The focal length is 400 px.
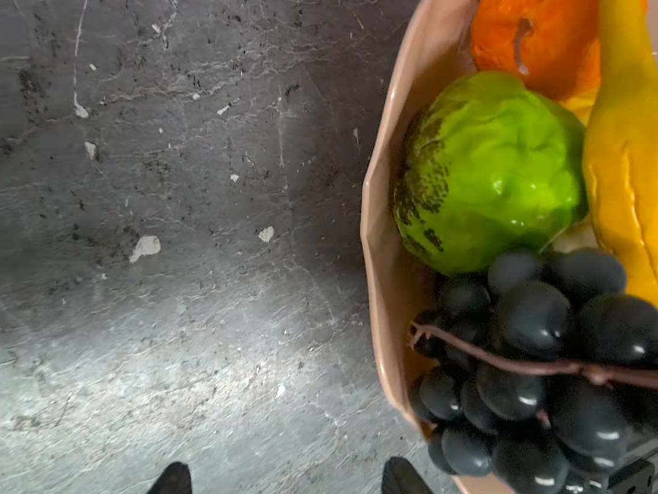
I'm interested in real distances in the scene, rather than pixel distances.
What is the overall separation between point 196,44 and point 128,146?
0.047 m

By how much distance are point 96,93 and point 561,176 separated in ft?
0.528

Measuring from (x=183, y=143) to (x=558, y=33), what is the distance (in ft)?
0.465

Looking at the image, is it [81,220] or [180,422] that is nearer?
[81,220]

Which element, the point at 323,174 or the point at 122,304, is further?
the point at 323,174

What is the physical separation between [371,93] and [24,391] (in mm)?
191

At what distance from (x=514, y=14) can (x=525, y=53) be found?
0.013 m

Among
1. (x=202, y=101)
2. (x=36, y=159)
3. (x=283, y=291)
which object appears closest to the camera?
(x=36, y=159)

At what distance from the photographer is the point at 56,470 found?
14.0 centimetres

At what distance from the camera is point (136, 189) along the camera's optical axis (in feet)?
0.488

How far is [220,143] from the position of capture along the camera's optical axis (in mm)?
165

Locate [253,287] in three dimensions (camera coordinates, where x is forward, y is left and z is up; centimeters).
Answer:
(17.8, 3.5, -1.7)

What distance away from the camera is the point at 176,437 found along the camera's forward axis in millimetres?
164

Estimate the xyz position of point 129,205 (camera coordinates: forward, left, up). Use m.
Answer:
(0.148, 0.078, 0.015)

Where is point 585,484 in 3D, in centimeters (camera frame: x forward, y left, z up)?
(12.3, -7.4, -6.5)

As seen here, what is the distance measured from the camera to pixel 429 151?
0.144 meters

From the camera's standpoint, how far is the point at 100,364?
0.146m

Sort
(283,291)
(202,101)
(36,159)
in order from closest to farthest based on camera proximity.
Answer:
1. (36,159)
2. (202,101)
3. (283,291)

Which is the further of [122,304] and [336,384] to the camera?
[336,384]

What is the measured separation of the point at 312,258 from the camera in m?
0.194

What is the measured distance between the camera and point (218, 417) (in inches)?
6.86

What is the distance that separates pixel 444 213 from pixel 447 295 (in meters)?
0.027

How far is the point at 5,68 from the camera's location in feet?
0.408
